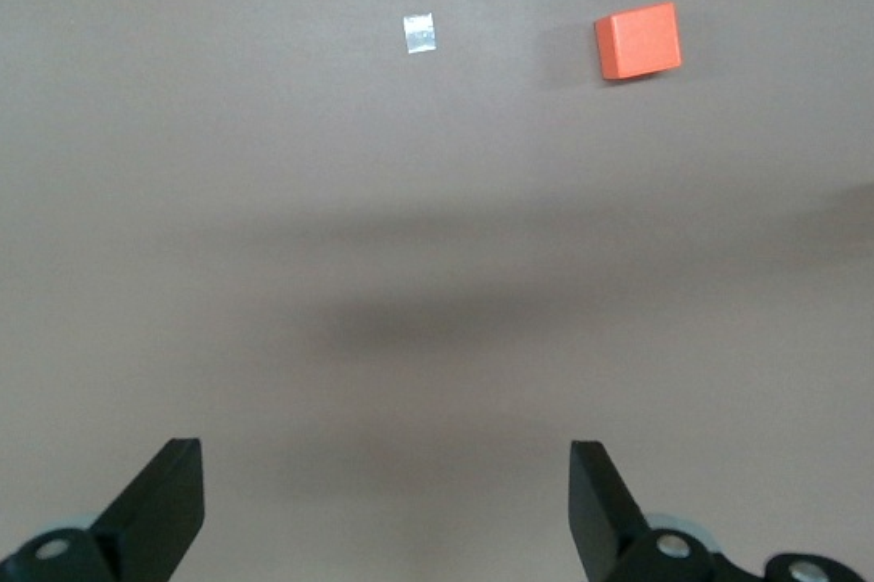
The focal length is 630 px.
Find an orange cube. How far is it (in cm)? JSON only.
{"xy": [638, 39], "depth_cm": 48.2}
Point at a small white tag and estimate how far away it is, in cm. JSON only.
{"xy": [419, 34], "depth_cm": 52.6}
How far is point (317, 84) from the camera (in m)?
0.54
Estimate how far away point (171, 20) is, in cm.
52.5
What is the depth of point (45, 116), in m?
0.54
